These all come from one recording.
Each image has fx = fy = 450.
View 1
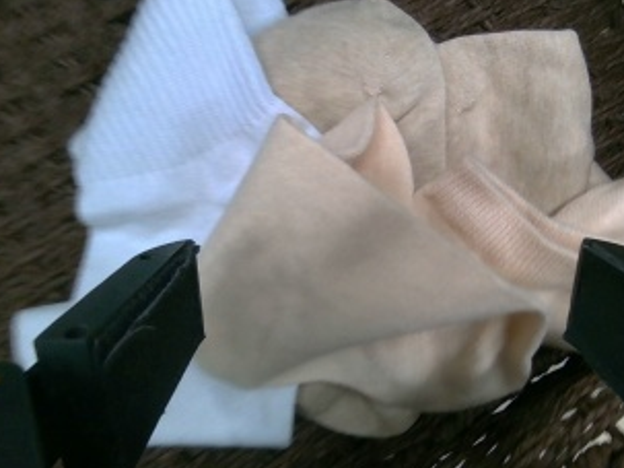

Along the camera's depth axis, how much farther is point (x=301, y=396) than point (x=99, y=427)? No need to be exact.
10 cm.
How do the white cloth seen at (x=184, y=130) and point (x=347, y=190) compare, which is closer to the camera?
Point (x=347, y=190).
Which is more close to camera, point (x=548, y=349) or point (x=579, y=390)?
Point (x=579, y=390).
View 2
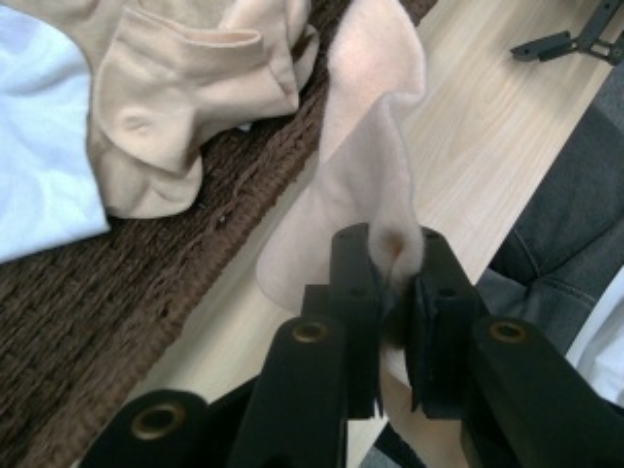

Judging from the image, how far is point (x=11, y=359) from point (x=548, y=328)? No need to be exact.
43 cm.
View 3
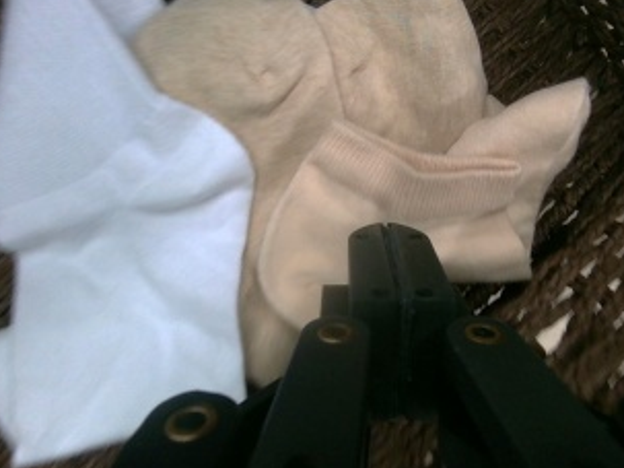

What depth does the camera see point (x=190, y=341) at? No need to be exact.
16 cm.
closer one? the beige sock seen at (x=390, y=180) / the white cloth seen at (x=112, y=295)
The beige sock.
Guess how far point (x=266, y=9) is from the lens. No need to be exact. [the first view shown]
16 cm.
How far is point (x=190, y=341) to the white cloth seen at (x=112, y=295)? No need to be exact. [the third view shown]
3 cm.
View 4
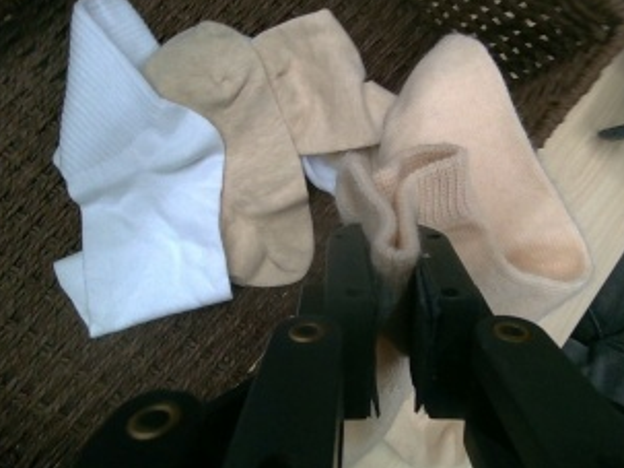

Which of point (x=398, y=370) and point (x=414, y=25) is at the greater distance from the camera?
Point (x=414, y=25).
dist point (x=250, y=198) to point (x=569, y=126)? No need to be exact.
25 cm.
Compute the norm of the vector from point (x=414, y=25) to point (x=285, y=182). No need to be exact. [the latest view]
15 cm.
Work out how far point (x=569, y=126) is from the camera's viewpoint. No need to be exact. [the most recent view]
33 cm.
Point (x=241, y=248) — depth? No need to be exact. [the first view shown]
13 cm.
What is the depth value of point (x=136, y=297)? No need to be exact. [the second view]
27 cm.
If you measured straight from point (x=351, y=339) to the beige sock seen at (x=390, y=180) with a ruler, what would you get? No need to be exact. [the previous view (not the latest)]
8 cm.
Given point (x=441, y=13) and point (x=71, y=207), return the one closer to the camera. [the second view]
Point (x=71, y=207).
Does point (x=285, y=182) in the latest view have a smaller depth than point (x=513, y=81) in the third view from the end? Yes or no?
Yes.
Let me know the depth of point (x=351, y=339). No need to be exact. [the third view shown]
7 cm.
